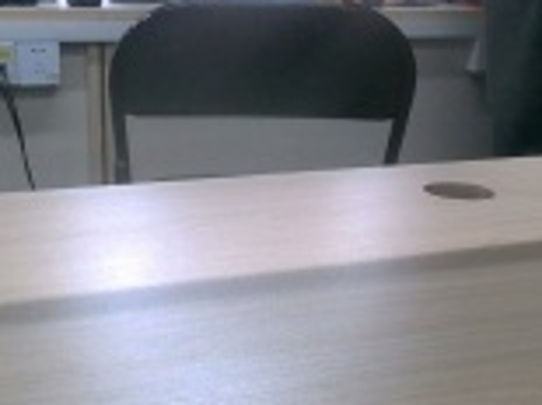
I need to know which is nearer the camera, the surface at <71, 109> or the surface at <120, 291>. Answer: the surface at <120, 291>
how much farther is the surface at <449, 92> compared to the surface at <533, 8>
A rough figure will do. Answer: ~0.3 meters
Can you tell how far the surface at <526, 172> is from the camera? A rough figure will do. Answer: ~0.7 meters
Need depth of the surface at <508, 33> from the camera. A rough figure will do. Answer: ~1.6 meters
